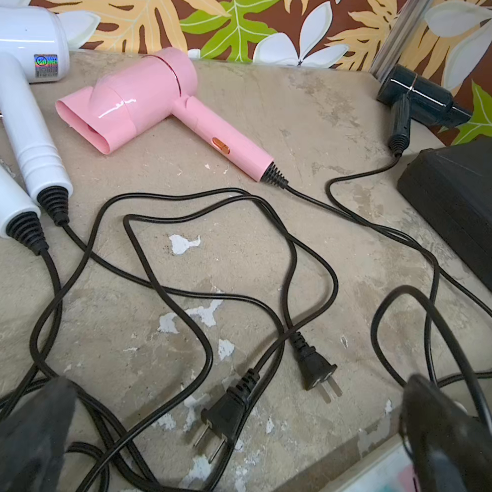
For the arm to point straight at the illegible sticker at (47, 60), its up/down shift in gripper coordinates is 5.7 centimeters up.
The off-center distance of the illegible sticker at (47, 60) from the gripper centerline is 21.2 centimeters left.
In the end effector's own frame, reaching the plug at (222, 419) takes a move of 1.2 centimeters left, 12.7 centimeters down and 7.5 centimeters forward.
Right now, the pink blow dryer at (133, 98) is 31.5 centimeters from the gripper tips.
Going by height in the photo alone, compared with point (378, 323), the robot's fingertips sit lower.
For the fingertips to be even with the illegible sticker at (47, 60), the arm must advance 33.3 centimeters.
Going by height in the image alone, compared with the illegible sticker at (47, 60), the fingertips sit lower.
